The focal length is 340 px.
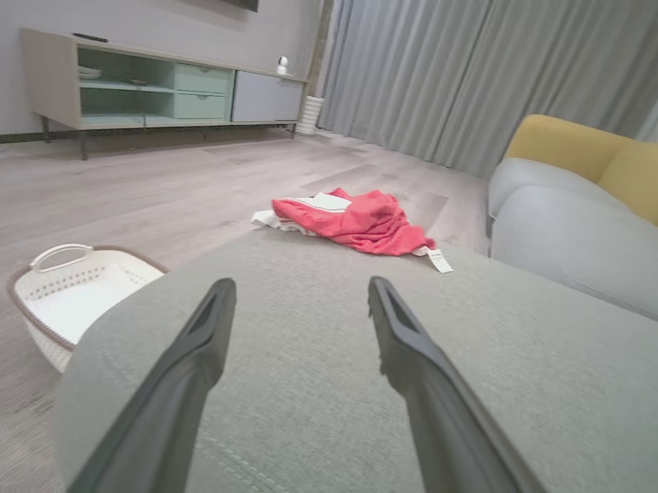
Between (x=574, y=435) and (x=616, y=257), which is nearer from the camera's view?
(x=574, y=435)

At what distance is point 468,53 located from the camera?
336.2 cm

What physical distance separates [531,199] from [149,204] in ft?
4.828

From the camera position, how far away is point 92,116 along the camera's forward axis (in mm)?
1484

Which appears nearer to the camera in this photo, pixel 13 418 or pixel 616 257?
pixel 13 418

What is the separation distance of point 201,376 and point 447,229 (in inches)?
73.45

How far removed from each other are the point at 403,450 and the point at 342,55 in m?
4.260

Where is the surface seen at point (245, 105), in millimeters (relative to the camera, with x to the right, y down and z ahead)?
(-581, -984, 2331)

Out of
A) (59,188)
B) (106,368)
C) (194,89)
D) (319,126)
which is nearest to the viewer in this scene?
(106,368)

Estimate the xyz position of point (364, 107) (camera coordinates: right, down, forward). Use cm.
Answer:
(39.4, -157.9, 390.1)

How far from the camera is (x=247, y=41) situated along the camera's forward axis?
259.1cm

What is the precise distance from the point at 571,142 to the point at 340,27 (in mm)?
2599

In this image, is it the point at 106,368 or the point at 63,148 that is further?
the point at 63,148

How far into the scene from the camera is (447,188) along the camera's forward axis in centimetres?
273.1

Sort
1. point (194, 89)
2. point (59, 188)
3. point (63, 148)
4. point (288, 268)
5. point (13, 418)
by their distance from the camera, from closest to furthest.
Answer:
point (288, 268)
point (13, 418)
point (59, 188)
point (63, 148)
point (194, 89)

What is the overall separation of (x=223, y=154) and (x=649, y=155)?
2410 millimetres

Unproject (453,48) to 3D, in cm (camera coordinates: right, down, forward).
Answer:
(120.4, -192.3, 339.9)

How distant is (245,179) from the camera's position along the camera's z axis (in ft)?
5.832

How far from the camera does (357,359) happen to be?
0.271m

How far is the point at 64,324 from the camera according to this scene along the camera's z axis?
0.570m

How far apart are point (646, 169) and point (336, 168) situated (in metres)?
1.739

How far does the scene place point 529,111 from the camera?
10.869 feet

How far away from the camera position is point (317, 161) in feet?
8.227
